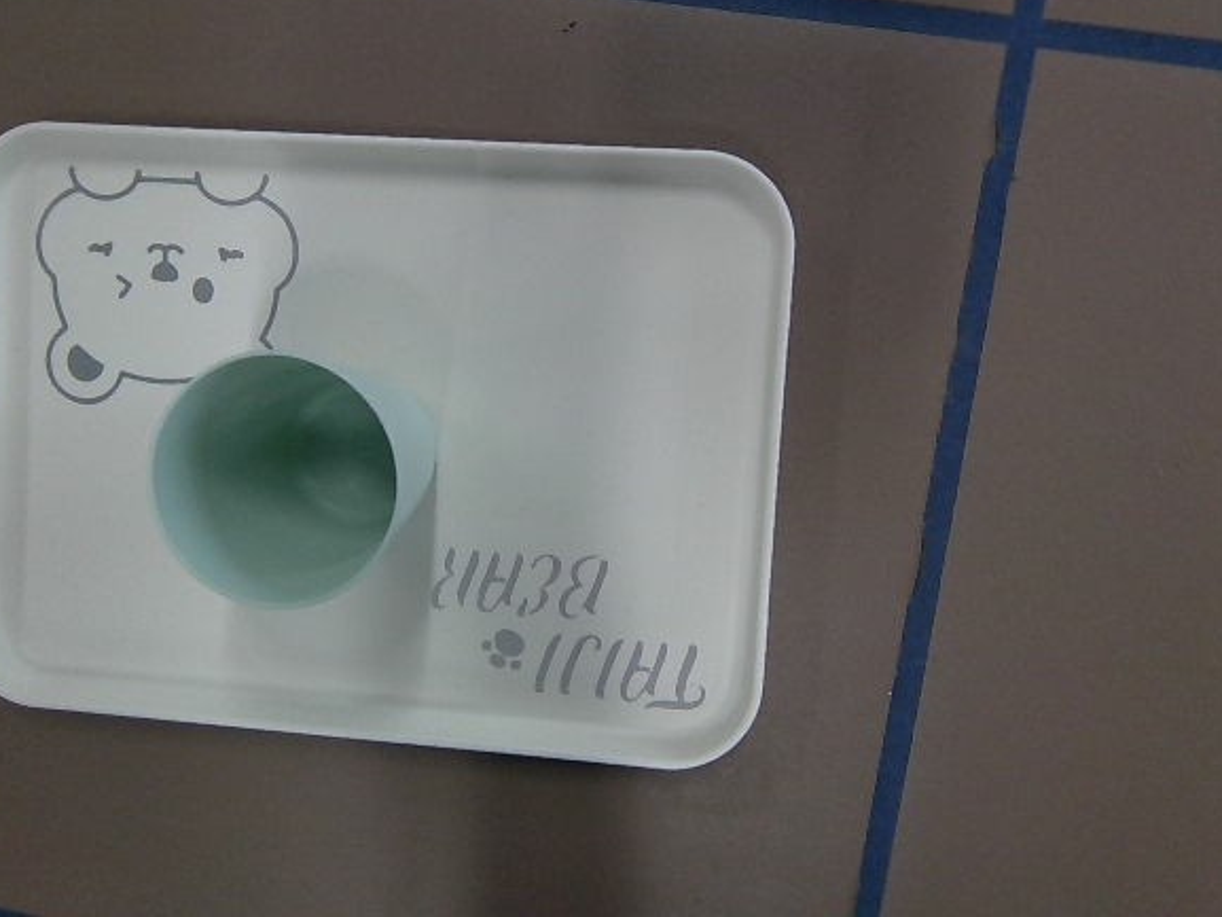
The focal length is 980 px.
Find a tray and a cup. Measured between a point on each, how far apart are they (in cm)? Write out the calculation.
Tray: at (608, 325), depth ≈ 35.8 cm
Cup: at (289, 475), depth ≈ 36.3 cm
Difference across the image ≈ 13.1 cm
Depth difference = 36.3 − 35.8 = 0.5 cm
Straight-line distance = √(difference across the image² + depth difference²) = √(13.1² + 0.5²) = 13.1 cm
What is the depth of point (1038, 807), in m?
0.356
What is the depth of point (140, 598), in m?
0.379
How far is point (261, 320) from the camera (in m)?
0.370
